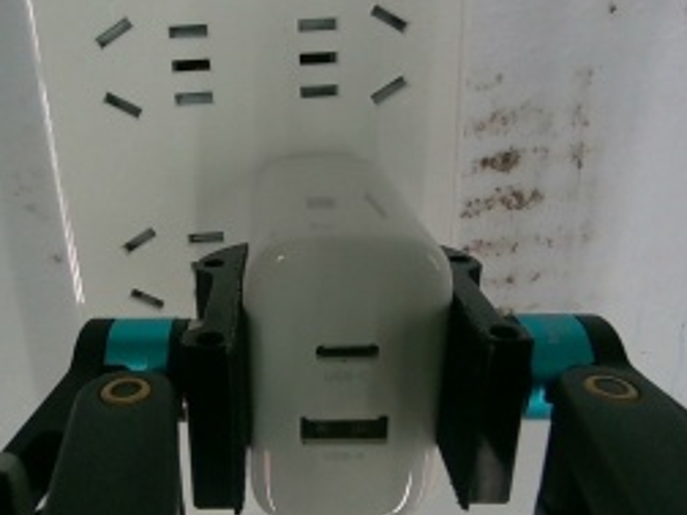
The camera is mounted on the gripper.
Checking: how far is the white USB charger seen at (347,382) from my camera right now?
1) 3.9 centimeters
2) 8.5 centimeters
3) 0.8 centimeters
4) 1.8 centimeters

2

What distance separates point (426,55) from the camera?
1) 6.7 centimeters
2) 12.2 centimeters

2

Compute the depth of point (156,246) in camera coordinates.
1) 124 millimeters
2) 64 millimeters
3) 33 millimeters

1

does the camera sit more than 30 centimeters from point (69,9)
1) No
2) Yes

1

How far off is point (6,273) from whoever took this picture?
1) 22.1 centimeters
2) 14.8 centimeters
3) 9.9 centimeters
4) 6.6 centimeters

2

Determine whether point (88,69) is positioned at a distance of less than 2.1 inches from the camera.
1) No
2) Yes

1

